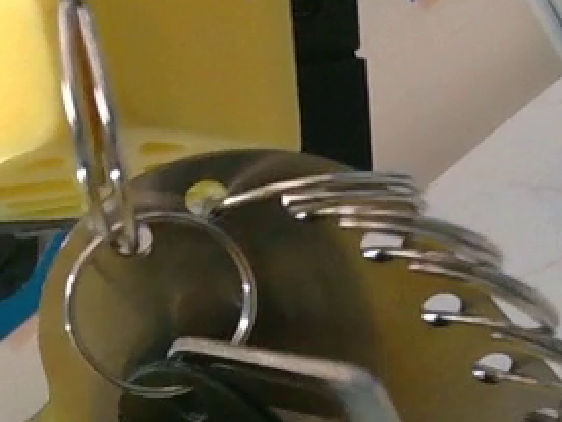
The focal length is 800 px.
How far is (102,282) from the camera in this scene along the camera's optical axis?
7.5 centimetres

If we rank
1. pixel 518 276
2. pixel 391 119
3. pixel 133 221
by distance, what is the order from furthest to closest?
pixel 391 119
pixel 518 276
pixel 133 221

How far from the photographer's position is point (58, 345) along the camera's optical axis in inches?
3.09

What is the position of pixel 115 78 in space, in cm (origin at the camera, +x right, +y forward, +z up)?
(-1.5, 7.1, 1.2)

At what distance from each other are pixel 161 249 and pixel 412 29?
0.757m

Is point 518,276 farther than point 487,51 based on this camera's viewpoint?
No

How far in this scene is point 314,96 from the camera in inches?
6.02

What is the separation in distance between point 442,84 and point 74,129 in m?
0.783

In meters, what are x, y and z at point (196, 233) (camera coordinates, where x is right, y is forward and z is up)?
(-0.008, 0.074, -0.002)

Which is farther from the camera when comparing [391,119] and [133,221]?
[391,119]

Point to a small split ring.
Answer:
(153, 308)

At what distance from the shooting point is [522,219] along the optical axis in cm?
64.7

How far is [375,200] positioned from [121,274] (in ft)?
0.083

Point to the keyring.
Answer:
(469, 339)

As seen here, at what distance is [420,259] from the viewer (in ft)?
0.263

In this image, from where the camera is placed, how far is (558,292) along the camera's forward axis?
22.04 inches

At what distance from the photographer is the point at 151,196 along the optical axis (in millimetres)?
74

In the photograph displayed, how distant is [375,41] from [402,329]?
0.734 m

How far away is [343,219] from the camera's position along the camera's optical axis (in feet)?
0.253
